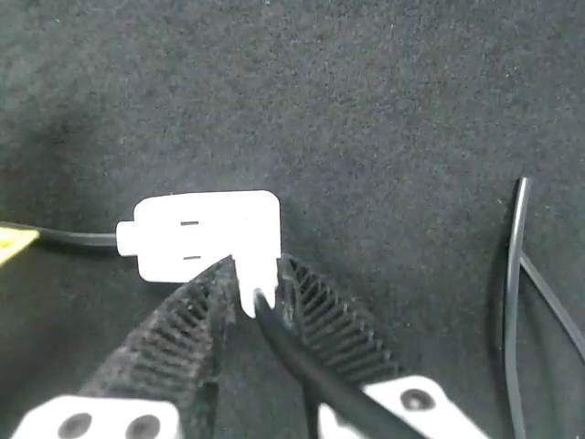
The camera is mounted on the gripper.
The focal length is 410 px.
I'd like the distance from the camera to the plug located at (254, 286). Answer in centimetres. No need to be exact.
13 cm from the camera.
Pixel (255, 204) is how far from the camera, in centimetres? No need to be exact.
14 cm.
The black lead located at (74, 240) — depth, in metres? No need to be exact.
0.15 m or so.
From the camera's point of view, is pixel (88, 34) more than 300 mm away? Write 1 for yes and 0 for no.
0
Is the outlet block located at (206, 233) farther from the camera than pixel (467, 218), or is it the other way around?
That would be pixel (467, 218).
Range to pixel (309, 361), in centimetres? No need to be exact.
It's 9 cm away.
